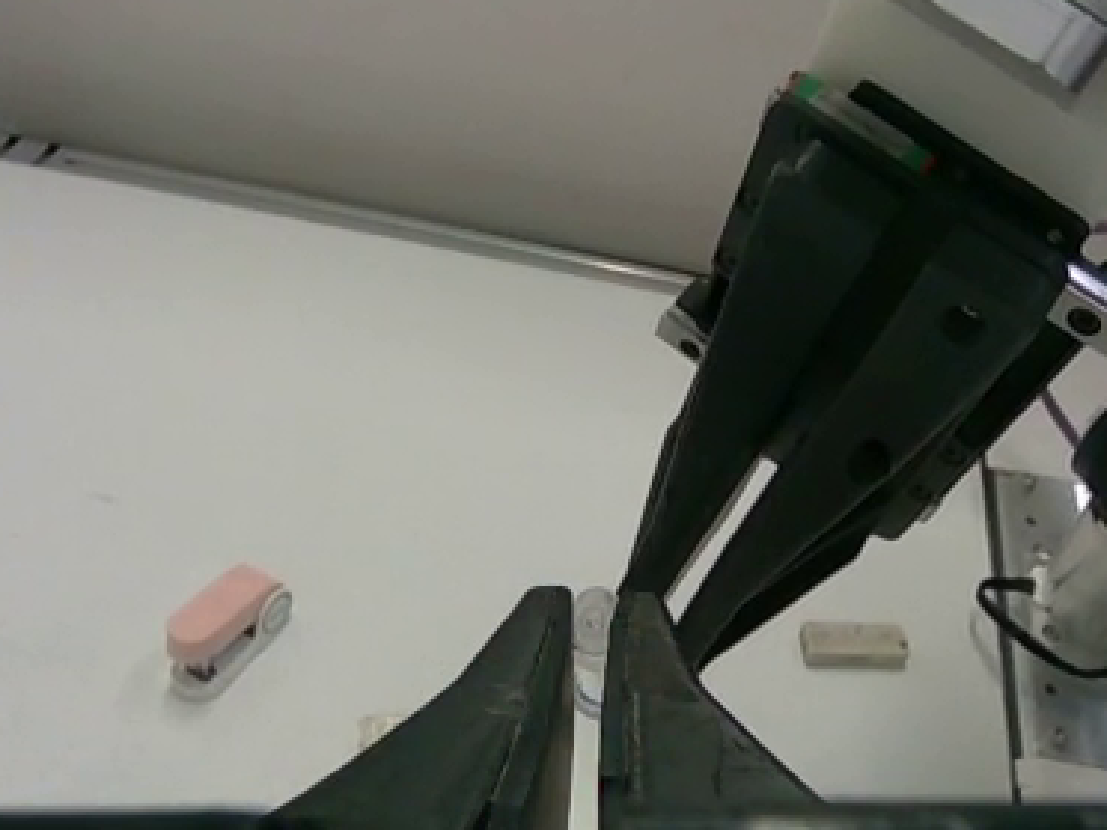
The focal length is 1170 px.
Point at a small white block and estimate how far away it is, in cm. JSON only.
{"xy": [828, 644], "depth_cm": 60.2}
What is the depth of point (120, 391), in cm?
65.6
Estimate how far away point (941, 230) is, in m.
0.200
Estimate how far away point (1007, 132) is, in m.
0.200
